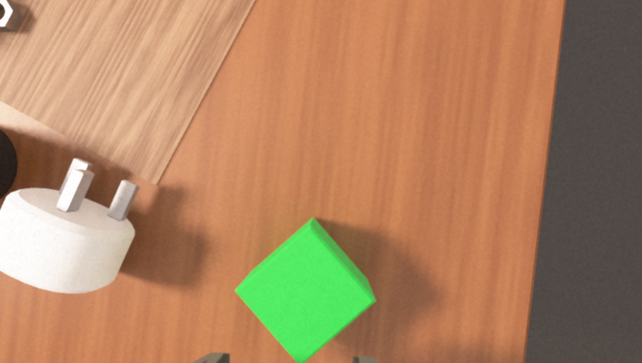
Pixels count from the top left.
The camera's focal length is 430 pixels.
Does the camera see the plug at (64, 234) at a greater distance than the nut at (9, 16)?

No.

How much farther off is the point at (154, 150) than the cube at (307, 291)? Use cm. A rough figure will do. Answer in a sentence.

It's 4cm farther away.

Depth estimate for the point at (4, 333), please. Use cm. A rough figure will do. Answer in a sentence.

It's roughly 19cm from the lens.

